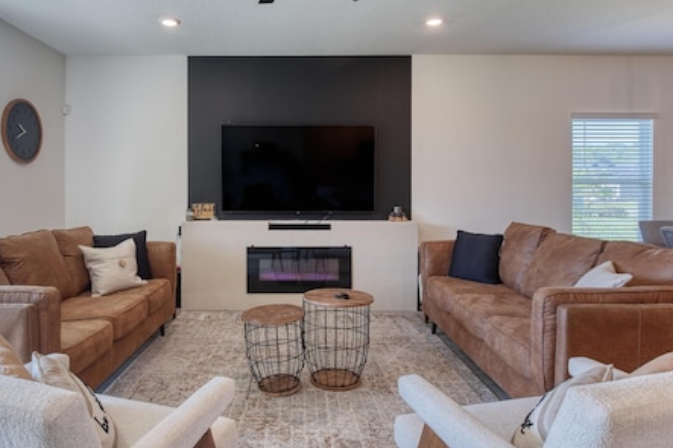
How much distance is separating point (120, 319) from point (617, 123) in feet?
16.8

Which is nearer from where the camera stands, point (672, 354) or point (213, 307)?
point (672, 354)

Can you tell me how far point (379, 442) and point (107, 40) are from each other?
398cm

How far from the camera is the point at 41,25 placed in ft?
10.7

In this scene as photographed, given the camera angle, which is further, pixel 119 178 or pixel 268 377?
pixel 119 178

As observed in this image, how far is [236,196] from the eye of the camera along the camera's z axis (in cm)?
428

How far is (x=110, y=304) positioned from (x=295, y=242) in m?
1.91

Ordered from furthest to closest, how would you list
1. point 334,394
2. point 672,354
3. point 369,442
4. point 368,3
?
point 368,3 > point 334,394 > point 369,442 > point 672,354

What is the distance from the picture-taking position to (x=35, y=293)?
5.58ft

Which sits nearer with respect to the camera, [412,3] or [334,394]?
[334,394]

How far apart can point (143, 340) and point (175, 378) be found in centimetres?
42

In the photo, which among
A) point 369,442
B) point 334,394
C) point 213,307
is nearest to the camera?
point 369,442

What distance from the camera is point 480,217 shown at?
4640 mm

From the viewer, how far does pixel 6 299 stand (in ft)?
5.55

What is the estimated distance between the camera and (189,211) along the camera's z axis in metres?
4.29

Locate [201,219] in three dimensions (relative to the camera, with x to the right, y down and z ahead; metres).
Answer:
(-1.41, -0.05, 4.21)

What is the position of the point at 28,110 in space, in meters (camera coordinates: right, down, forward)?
(-2.85, -1.05, 3.54)

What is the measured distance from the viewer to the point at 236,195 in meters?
4.28

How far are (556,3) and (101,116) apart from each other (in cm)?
430

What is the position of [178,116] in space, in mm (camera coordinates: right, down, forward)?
(-1695, -1153, 4246)

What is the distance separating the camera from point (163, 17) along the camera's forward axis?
3.19m

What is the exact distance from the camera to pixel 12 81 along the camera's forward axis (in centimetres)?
334

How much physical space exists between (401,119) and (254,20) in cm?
187
